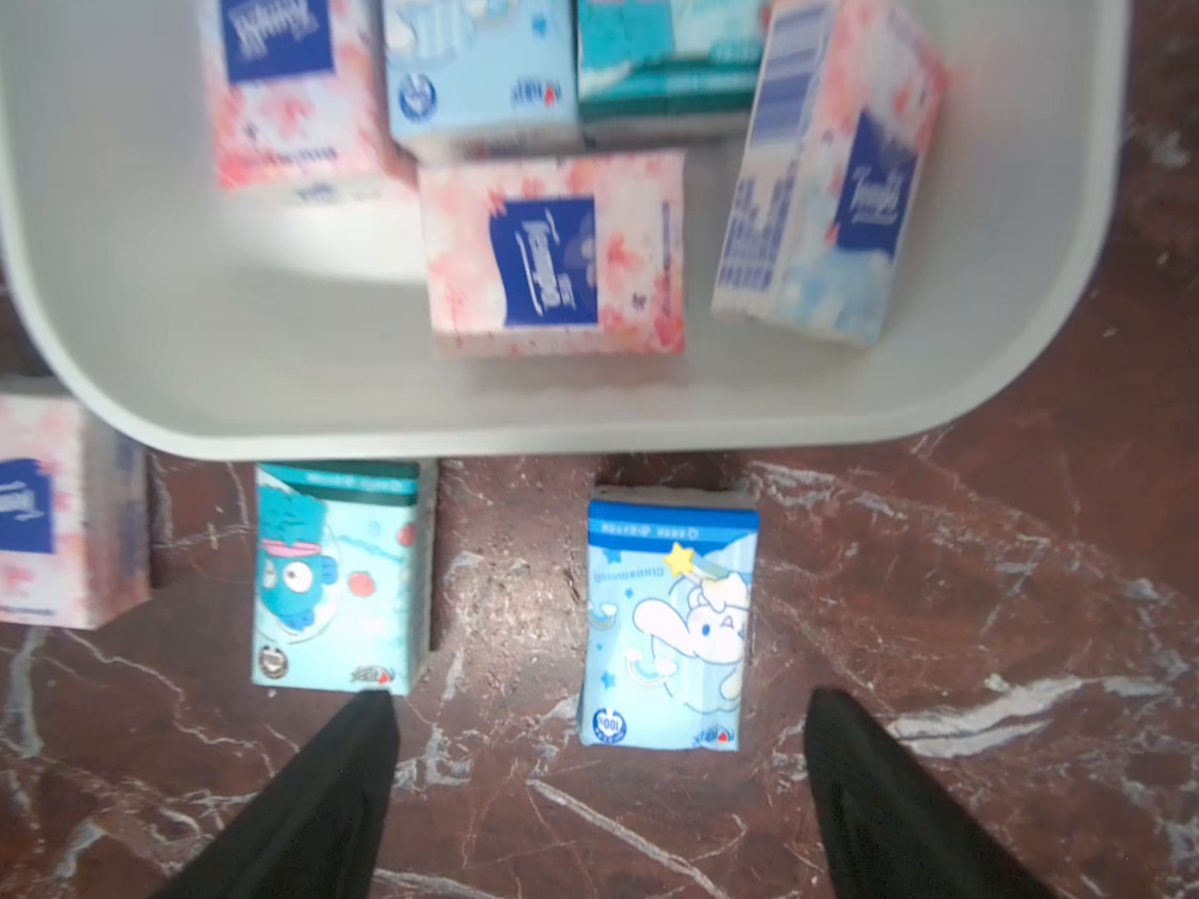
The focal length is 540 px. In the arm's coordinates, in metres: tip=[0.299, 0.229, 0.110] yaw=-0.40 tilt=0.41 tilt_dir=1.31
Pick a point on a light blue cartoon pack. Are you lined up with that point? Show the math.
Light blue cartoon pack: pixel (672, 544)
Spot straight below the gripper: (615, 571)
Gap right in the image ≈ 0.018 m
Gap up in the image ≈ 0.008 m
Image right, in the arm's axes = (cos(yaw), sin(yaw)) = (cos(-0.40), sin(-0.40)) = (0.921, -0.389)
Image up, in the arm's axes = (-sin(yaw), cos(yaw)) = (0.389, 0.921)
Move = gap right · image right + gap up · image up = 0.018 · (0.921, -0.389) + 0.008 · (0.389, 0.921) = (0.020, 0.000) m
New position = tip + move = (0.299, 0.229) + (0.020, 0.000) = (0.319, 0.229) m
Length of the move = √(0.020² + 0.000²) = 0.02000 m
Lined up (within 0.02 m)? 0.02000 ≥ 0.02, so no
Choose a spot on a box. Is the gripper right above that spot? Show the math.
Box: pixel (850, 94)
Spot straight below the gripper: (615, 571)
Gap right in the image ≈ 0.055 m
Gap up in the image ≈ 0.117 m
Image right, in the arm's axes = (cos(yaw), sin(yaw)) = (cos(-0.40), sin(-0.40)) = (0.921, -0.389)
Image up, in the arm's axes = (-sin(yaw), cos(yaw)) = (0.389, 0.921)
Move = gap right · image right + gap up · image up = 0.055 · (0.921, -0.389) + 0.117 · (0.389, 0.921) = (0.096, 0.086) m
New position = tip + move = (0.299, 0.229) + (0.096, 0.086) = (0.395, 0.315) m
Length of the move = √(0.096² + 0.086²) = 0.129 m
Lined up (within 0.02 m)? 0.129 ≥ 0.02, so no
